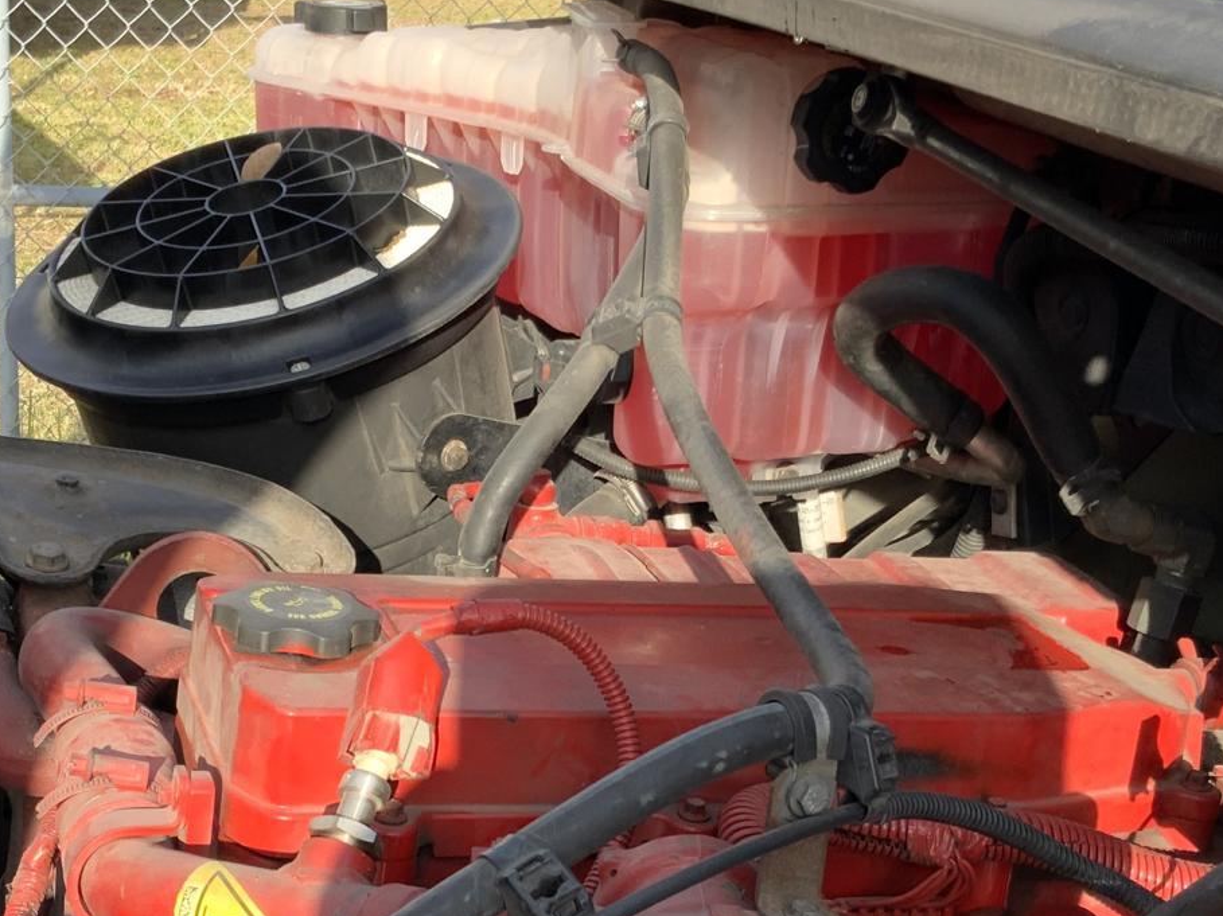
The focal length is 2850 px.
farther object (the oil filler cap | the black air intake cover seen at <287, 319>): the black air intake cover
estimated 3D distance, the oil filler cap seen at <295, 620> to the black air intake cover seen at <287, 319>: 3 feet
